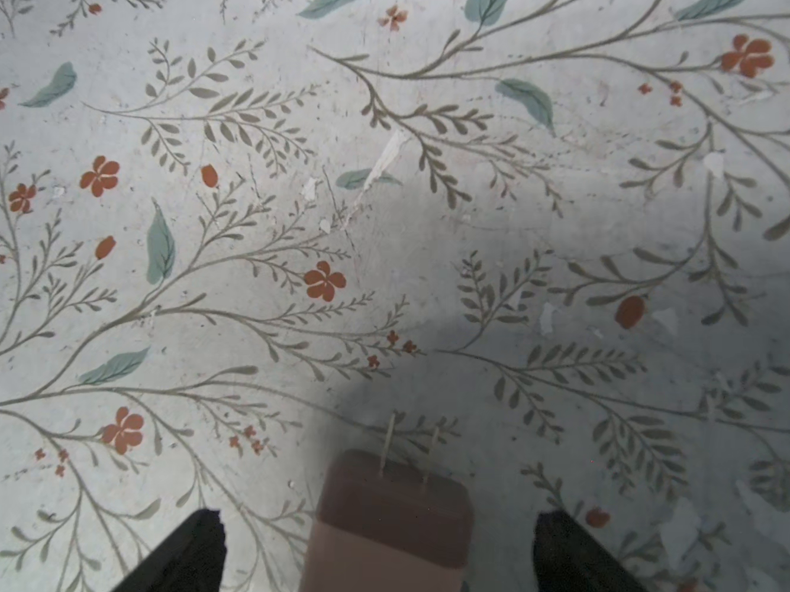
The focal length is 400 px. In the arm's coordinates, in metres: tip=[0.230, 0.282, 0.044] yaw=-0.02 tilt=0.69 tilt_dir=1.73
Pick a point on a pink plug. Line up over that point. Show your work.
Pink plug: at (385, 565)
Going straight down, the gripper lands at: (395, 521)
Error right in the image ≈ -0.003 m
Error up in the image ≈ -0.010 m
Image right, in the arm's axes = (cos(yaw), sin(yaw)) = (cos(-0.02), sin(-0.02)) = (1.000, -0.020)
Image up, in the arm's axes = (-sin(yaw), cos(yaw)) = (0.020, 1.000)
Move = error right * image right + error up * image up = -0.003 * (1.000, -0.020) + (-0.010) * (0.020, 1.000) = (-0.003, -0.010) m
Target = tip + move = (0.230, 0.282) + (-0.003, -0.010) = (0.227, 0.272) m
Length of the move = sqrt((-0.003)^2 + (-0.010)^2) = 0.010 m
Lined up before the move (within 0.02 m)? 0.010 < 0.02, so yes
